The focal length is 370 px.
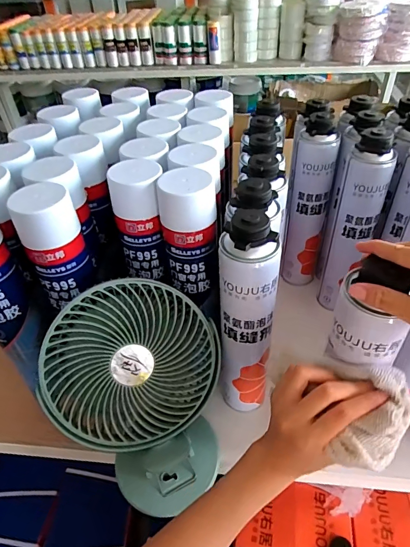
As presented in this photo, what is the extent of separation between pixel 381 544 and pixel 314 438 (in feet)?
1.738

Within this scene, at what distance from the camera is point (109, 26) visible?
190.4 cm

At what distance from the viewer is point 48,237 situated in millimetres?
400

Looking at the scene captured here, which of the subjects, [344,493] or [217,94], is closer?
[217,94]

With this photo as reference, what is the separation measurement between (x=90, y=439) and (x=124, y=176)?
312 millimetres

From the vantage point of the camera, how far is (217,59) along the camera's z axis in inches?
76.80

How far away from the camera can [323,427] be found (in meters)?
0.327

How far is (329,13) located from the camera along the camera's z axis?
1.709 m

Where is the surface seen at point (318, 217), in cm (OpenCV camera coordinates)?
(19.6, -9.6, 64.5)

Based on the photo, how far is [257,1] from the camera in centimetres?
177.2

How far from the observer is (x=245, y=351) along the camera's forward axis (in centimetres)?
48.2

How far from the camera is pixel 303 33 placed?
1.826 metres

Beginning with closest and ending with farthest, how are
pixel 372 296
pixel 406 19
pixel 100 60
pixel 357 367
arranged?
pixel 372 296, pixel 357 367, pixel 406 19, pixel 100 60

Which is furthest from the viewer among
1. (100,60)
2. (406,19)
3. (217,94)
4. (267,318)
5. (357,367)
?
(100,60)

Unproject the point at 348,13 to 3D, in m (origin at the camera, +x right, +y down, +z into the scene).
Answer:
(0.636, -1.155, 1.655)

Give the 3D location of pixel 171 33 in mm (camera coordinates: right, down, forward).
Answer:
(-171, -1207, 1879)

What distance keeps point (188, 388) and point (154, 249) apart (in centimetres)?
18.5

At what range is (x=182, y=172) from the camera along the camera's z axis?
41.9 cm

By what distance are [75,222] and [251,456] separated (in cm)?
32.1

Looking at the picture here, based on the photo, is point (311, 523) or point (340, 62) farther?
point (340, 62)

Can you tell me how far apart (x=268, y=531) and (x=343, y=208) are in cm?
59.7

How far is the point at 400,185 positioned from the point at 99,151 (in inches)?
16.74

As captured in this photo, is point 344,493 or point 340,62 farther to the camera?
point 340,62
